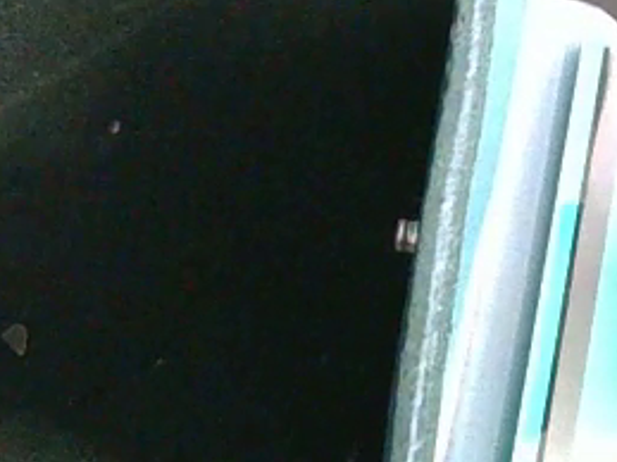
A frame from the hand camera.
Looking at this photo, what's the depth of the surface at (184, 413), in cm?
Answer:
around 11.1 cm
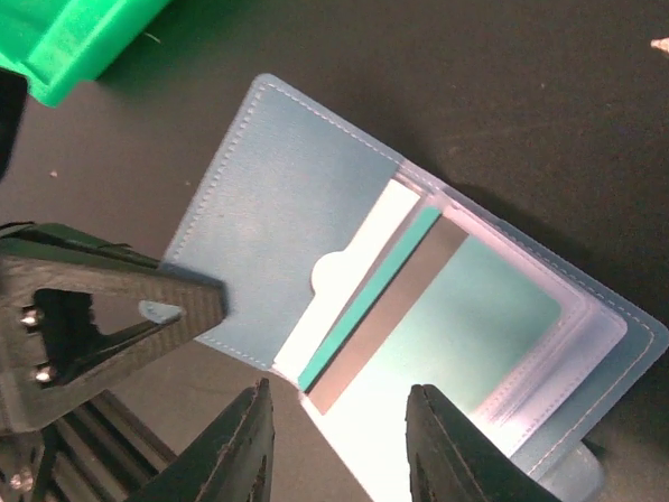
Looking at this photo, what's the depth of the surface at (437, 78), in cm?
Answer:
around 16.8 cm
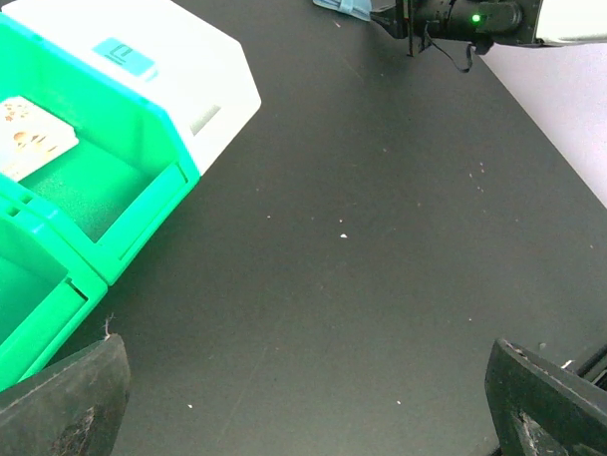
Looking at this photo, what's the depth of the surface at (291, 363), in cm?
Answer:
around 31.6 cm
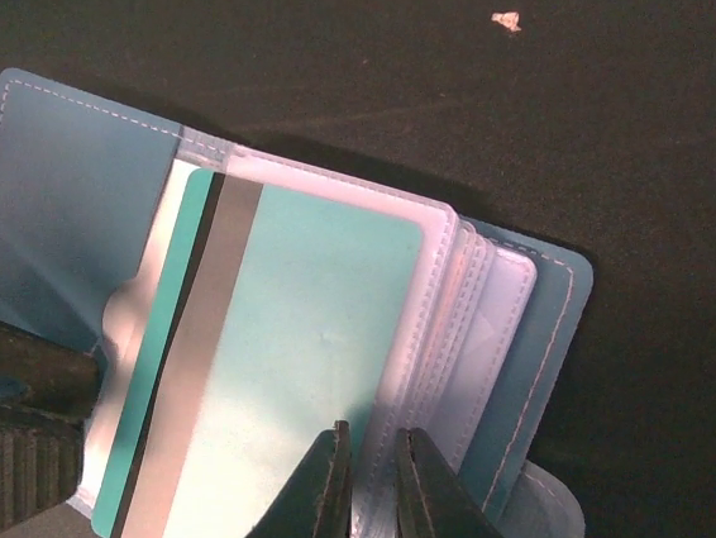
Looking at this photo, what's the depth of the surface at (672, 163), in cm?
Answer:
around 9.4 cm
